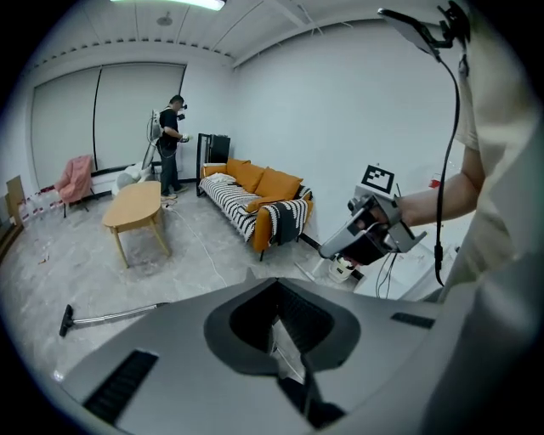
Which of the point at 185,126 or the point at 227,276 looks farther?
the point at 185,126

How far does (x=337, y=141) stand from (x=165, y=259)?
6.278 feet

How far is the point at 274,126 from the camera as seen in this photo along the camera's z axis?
1.505 meters

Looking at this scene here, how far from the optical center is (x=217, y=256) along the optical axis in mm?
1109

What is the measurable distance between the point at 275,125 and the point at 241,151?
90.4 cm

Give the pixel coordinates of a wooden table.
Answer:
(135,211)

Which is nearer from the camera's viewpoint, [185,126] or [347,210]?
[347,210]

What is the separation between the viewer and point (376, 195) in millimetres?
169

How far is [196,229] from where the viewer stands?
134.4 centimetres

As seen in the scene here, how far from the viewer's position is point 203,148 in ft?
6.383

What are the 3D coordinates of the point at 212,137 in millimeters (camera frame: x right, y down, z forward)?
(-1079, -1391, 1880)

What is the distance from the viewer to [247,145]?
2001mm

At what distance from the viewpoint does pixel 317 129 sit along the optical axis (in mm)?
1141

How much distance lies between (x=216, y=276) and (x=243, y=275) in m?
0.223

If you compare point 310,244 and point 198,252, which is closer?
point 198,252

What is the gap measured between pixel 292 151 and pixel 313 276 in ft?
4.513

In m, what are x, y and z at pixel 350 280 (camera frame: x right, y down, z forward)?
(0.777, 0.657, 1.141)

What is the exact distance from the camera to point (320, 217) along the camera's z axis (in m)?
1.360
